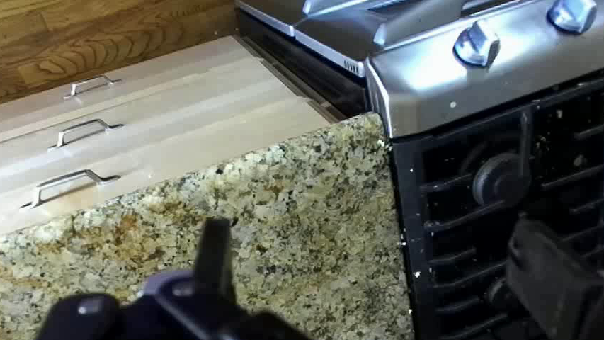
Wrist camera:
Is the spot at pixel (206, 278) more in the foreground than the counter seen at (309, 248)?
Yep
Am I right that the stove seen at (572, 176) is closer to the camera than the spot at pixel (289, 145), or not?
Nope
Which is closer to where the photo was taken from, the spot at pixel (160, 101) or the spot at pixel (522, 216)?
spot at pixel (522, 216)
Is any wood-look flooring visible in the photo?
Yes, some wood-look flooring is visible.
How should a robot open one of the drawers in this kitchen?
Grip the handle and pull gently
How far is the spot at pixel (180, 146) from me, looking through this camera, in centimetres? Just the number.
68.2
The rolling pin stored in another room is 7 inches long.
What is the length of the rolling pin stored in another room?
7 inches
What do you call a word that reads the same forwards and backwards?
A palindrome
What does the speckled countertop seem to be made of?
It seems to be made of granite or a similar stone.
